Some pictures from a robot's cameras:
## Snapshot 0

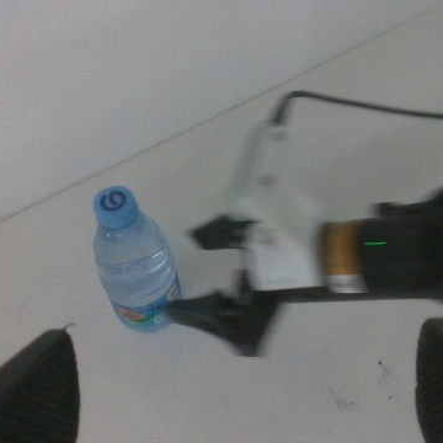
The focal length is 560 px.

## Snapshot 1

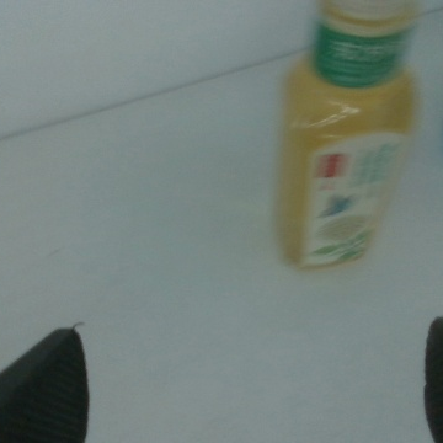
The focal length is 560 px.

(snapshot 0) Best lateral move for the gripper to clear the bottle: right.
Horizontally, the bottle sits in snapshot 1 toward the right.
